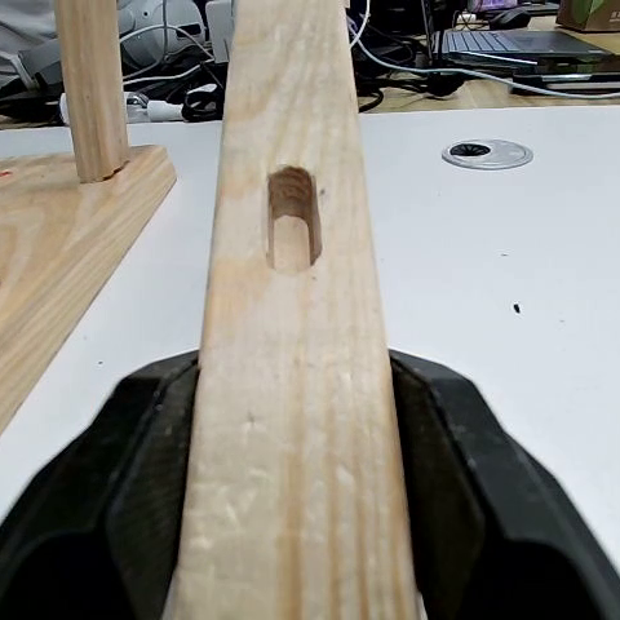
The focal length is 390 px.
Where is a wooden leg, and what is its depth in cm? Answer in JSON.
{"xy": [85, 22], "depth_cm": 19.3}
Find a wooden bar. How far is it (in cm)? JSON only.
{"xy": [295, 522], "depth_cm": 6.5}
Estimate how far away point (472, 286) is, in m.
0.170
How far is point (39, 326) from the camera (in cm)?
15.0
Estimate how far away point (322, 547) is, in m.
0.063
